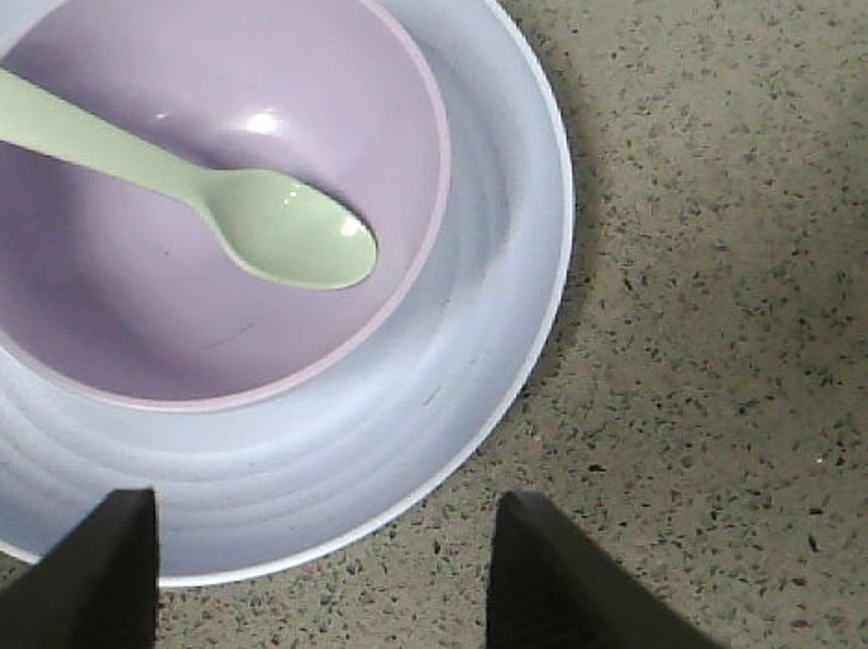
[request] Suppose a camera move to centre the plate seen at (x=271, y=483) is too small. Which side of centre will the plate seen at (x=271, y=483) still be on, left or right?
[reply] Left.
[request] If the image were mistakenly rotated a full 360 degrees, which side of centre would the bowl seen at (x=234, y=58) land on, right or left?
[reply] Left.
